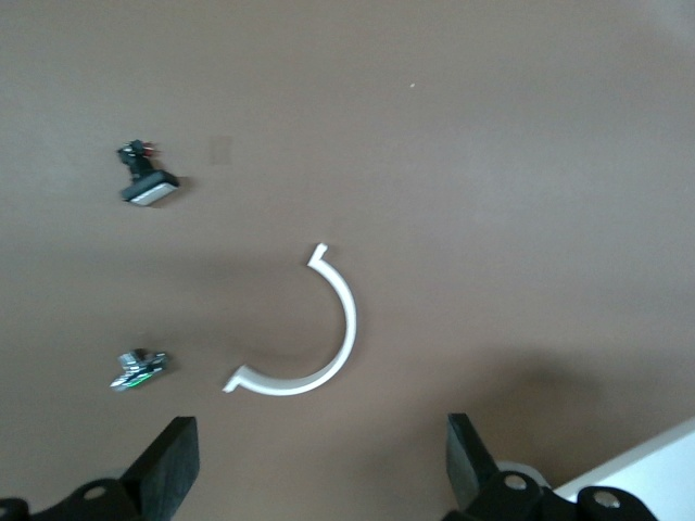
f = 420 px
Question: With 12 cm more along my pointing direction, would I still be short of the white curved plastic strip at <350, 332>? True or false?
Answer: true

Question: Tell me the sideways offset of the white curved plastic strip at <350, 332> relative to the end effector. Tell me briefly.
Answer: Maybe 0.9 cm to the right.

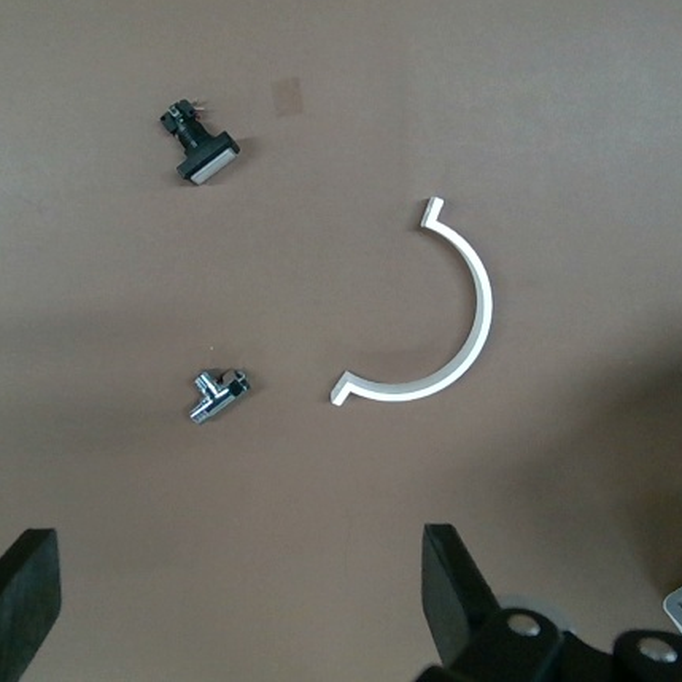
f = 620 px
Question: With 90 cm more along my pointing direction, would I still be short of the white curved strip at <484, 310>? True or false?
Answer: false

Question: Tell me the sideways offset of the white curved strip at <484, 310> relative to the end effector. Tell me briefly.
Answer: Maybe 18.0 cm to the right.

